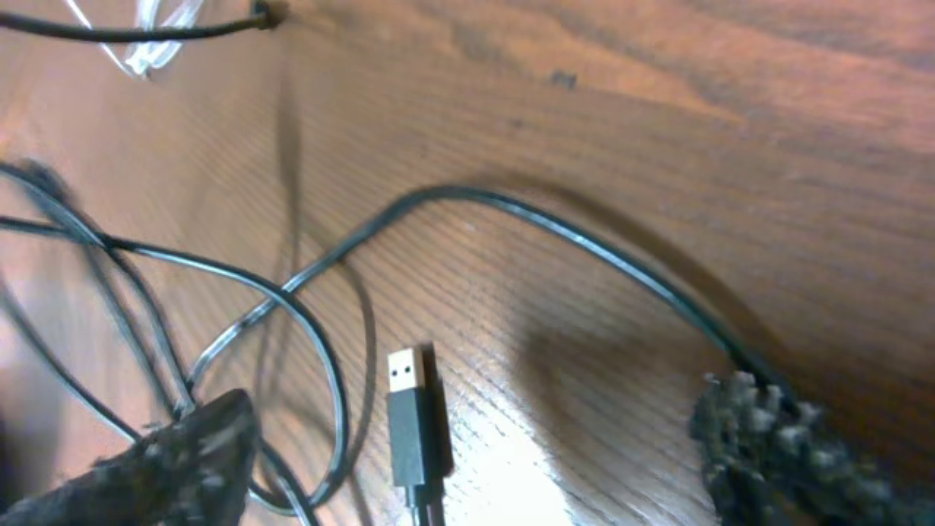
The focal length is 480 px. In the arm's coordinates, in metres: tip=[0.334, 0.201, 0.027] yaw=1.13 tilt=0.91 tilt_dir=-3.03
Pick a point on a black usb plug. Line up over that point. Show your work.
Black usb plug: pixel (414, 430)
Where the gripper would land: (543, 431)
Error right in the picture ≈ -0.039 m
Error up in the picture ≈ -0.001 m
Picture right, in the arm's axes = (cos(yaw), sin(yaw)) = (cos(1.13), sin(1.13)) = (0.427, 0.904)
Picture up, in the arm's axes = (-sin(yaw), cos(yaw)) = (-0.904, 0.427)
Move = error right * picture right + error up * picture up = -0.039 * (0.427, 0.904) + (-0.001) * (-0.904, 0.427) = (-0.016, -0.036) m
Goal = tip + move = (0.334, 0.201) + (-0.016, -0.036) = (0.318, 0.165) m
Distance to move = sqrt((-0.016)^2 + (-0.036)^2) = 0.039 m
Lined up to begin with (within 0.02 m)? 0.039 >= 0.02, so no
